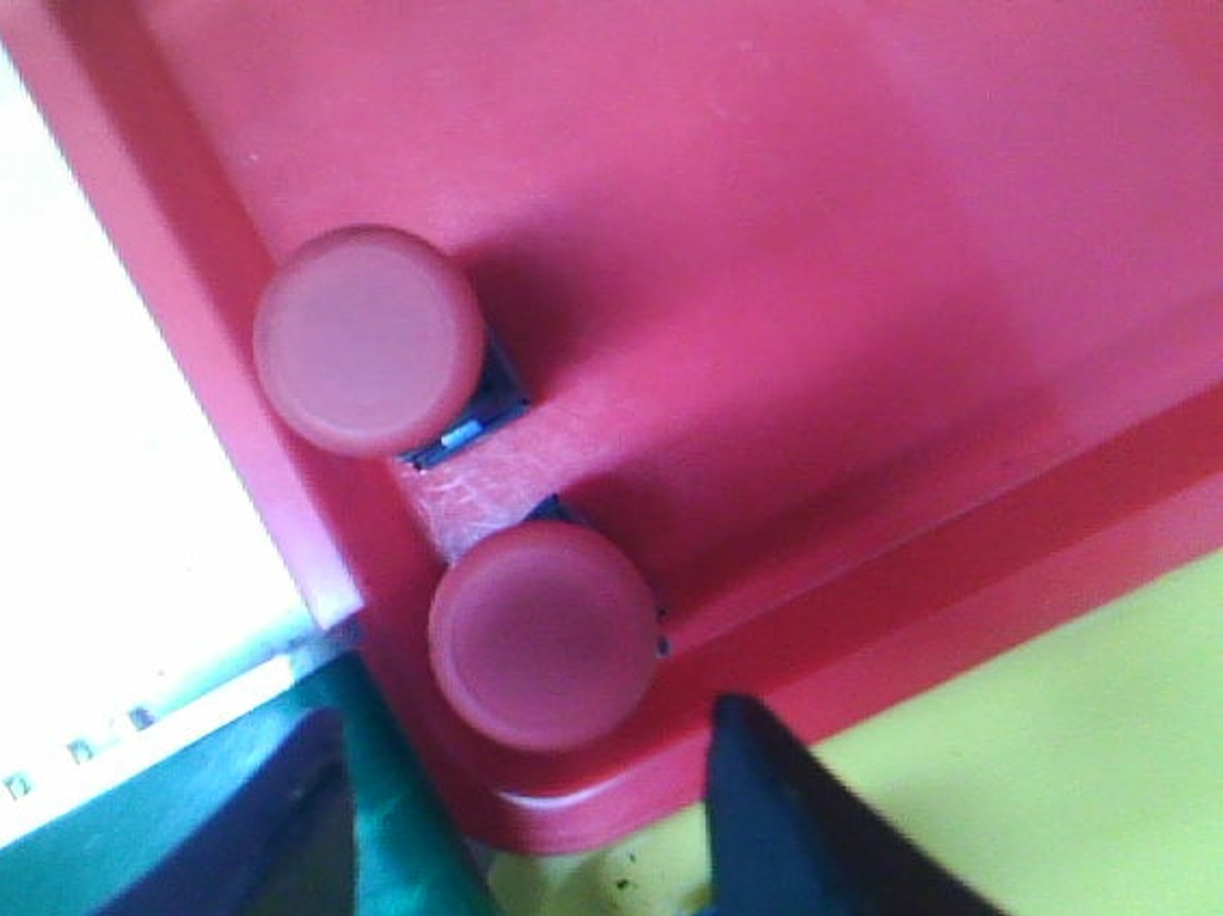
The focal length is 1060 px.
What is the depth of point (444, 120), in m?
0.247
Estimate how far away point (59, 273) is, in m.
0.259
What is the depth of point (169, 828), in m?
0.187
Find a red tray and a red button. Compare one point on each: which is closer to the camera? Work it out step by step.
Red tray: at (849, 280), depth ≈ 24.0 cm
Red button: at (369, 319), depth ≈ 17.4 cm
Compare the depths: 17.4 < 24.0
Answer: red button
